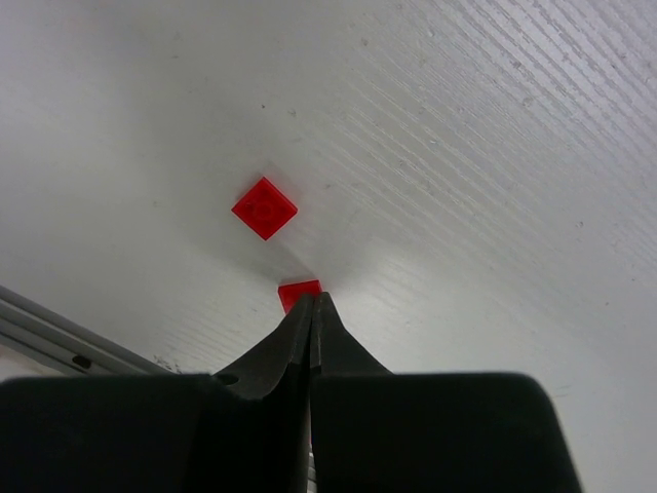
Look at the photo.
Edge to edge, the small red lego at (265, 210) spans 0.6 inches.
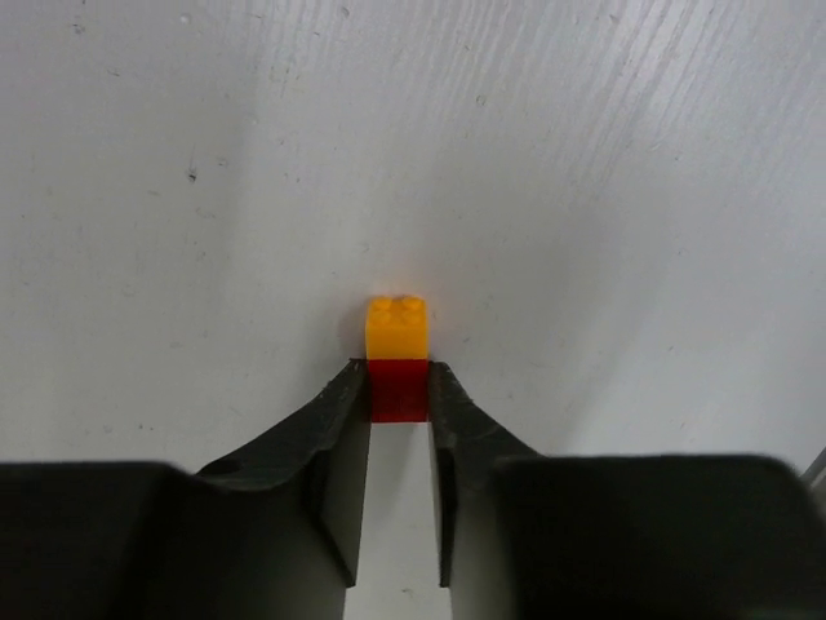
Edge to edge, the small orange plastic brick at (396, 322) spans 0.6 inches.
